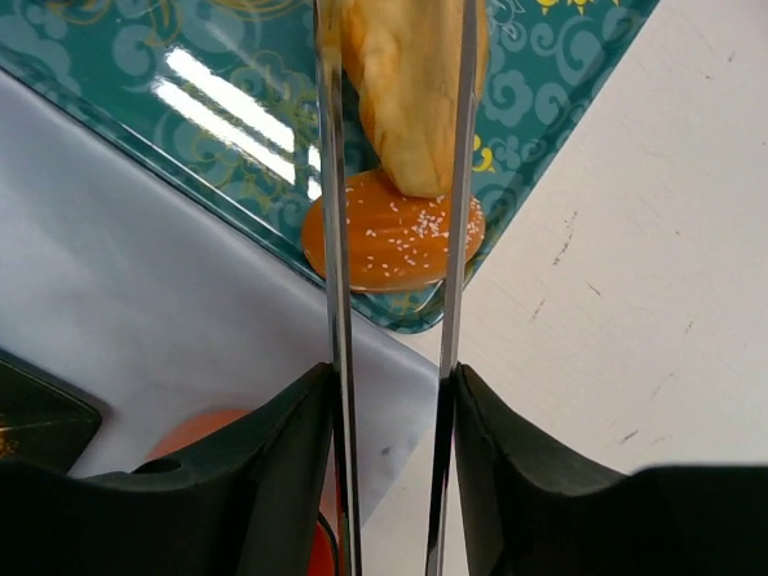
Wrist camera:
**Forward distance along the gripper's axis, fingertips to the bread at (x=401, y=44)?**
12.0 centimetres

